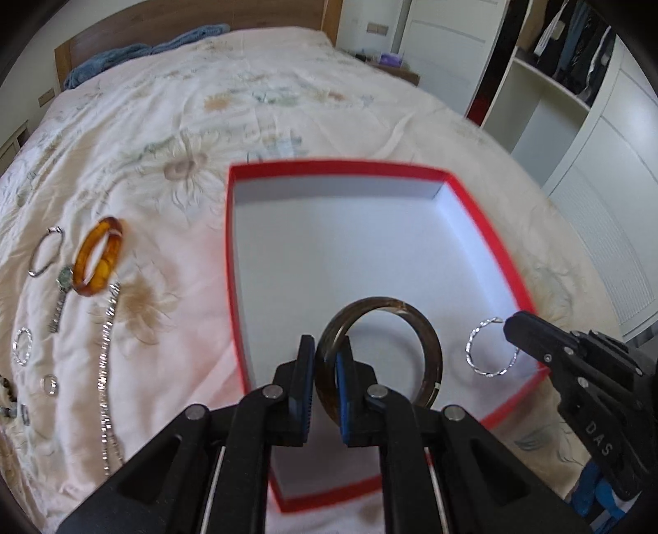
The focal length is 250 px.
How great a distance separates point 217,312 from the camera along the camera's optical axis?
15.2 centimetres

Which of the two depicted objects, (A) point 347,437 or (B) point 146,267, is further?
(B) point 146,267

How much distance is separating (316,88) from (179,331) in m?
0.467

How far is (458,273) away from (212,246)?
0.201 m

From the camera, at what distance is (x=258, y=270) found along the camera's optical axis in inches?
6.57

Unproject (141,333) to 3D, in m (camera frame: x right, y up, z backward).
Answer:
(-0.126, -0.039, -0.136)

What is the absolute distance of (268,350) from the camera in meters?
0.142

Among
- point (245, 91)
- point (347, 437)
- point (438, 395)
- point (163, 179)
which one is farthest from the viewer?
point (245, 91)

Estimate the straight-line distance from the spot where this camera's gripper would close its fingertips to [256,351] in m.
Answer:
0.043

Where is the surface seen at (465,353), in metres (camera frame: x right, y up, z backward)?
(0.103, -0.057, -0.160)

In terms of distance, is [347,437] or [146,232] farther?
[146,232]

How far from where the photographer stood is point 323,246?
184mm

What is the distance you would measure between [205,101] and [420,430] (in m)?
0.497

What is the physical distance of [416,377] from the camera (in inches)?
5.70

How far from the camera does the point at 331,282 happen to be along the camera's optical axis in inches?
6.74

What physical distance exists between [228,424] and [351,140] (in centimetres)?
29.1

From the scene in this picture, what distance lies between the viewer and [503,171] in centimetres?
28.7

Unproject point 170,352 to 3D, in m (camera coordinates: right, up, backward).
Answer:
(-0.100, -0.048, -0.135)

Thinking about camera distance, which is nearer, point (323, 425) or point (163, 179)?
point (323, 425)

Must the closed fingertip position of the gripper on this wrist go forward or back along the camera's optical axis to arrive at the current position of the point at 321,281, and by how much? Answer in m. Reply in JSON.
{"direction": "forward", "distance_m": 0.040}

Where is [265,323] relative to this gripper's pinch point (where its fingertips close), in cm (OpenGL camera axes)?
(-3.7, 0.6, -2.0)

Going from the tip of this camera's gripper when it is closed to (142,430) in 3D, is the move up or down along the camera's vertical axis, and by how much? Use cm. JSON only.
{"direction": "down", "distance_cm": 6.2}

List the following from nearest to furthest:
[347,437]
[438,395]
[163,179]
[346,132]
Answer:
1. [347,437]
2. [438,395]
3. [163,179]
4. [346,132]

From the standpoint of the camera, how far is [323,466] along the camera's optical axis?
0.363ft

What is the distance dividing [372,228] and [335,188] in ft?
0.149

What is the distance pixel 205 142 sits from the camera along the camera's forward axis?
242mm

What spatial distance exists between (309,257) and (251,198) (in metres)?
0.066
